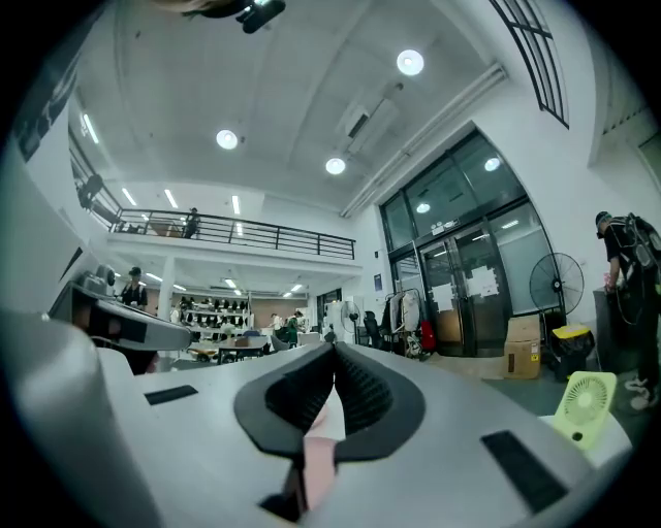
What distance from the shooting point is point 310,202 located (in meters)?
5.48

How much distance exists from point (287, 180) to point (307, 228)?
1.97 m

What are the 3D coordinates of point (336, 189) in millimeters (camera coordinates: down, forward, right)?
(-3238, 6100, 36)

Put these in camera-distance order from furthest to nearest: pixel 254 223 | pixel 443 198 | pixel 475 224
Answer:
pixel 254 223 → pixel 443 198 → pixel 475 224

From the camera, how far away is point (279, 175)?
197.58 inches

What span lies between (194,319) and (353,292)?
5.22m

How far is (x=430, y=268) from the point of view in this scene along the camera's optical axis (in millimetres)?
3461

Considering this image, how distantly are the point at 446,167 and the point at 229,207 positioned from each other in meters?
7.54

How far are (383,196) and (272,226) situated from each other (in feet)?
12.13

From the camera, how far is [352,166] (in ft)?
15.07

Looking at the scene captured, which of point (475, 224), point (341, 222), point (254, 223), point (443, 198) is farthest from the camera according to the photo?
point (341, 222)

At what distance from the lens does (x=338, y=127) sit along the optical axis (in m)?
3.50

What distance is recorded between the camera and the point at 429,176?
141.36 inches

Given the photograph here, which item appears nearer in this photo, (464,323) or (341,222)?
(464,323)

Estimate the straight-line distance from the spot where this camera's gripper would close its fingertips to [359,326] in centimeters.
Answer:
513.5

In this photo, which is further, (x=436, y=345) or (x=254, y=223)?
(x=254, y=223)

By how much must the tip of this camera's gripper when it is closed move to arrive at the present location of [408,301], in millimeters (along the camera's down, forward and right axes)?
(726, 3204, 1655)

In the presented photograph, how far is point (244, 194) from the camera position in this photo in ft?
16.34

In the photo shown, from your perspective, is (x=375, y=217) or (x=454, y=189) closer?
(x=454, y=189)

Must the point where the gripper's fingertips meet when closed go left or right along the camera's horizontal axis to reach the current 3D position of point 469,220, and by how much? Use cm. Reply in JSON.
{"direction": "right", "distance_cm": 277.5}

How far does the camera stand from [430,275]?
3.45 m

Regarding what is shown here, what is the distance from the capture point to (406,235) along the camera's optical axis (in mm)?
4279

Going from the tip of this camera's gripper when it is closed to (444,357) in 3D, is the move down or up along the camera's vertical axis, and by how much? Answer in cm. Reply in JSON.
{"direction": "down", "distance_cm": 189.2}

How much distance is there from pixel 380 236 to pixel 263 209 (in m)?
3.96

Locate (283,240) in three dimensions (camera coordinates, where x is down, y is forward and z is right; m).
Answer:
(-0.835, 4.777, -1.635)

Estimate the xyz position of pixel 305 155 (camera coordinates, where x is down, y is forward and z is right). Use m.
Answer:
(-3.770, 4.564, -1.011)

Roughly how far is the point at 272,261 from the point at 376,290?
10.376 feet
